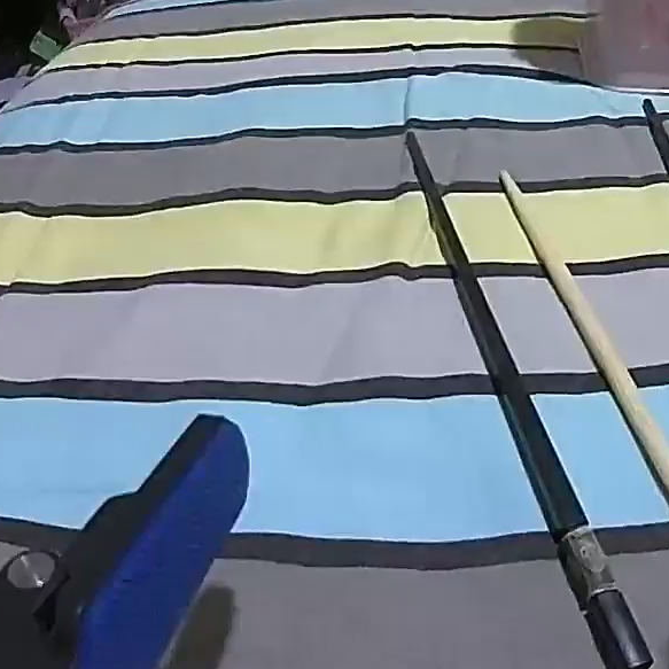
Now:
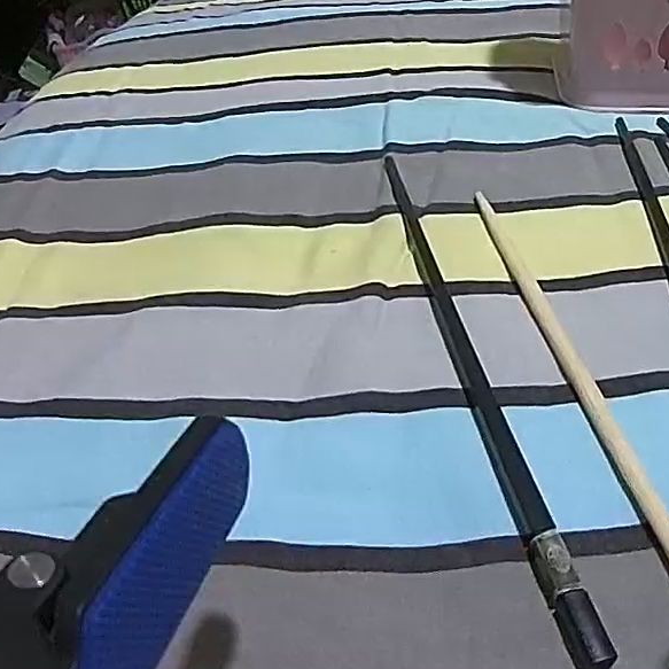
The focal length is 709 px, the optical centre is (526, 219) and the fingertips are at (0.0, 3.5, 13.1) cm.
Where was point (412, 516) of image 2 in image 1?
[437, 508]
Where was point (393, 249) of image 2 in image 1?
[416, 228]
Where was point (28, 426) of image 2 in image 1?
[31, 406]
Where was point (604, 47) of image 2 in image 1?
[633, 27]
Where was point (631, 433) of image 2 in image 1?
[665, 424]
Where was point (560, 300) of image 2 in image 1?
[590, 284]
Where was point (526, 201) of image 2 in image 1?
[553, 181]
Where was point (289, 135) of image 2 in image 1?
[308, 110]
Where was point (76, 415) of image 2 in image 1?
[81, 396]
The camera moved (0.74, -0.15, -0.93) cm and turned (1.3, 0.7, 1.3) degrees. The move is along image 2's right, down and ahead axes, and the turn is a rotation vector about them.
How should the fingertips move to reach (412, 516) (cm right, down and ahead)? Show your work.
In image 1: (437, 508)
Lens distortion: too large to triangulate
Depth by eye ≈ 16.5 cm
Right of the camera ≈ -2.8 cm
Down from the camera ≈ 7.5 cm
Offset = (right, down, depth) − fingertips = (-2.8, 7.5, 16.5) − (0.0, 3.5, 13.1) = (-2.8, 4.0, 3.4) cm
Would closing now pinch that exact spot? no
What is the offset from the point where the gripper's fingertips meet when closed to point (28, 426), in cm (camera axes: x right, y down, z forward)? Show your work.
In image 1: (31, 406)
Lens distortion: too large to triangulate
Depth by eye ≈ 17.6 cm
Right of the camera ≈ -15.7 cm
Down from the camera ≈ 6.5 cm
Offset = (right, down, depth) − fingertips = (-15.7, 6.5, 17.6) − (0.0, 3.5, 13.1) = (-15.7, 3.0, 4.5) cm
Would closing now pinch that exact spot? no
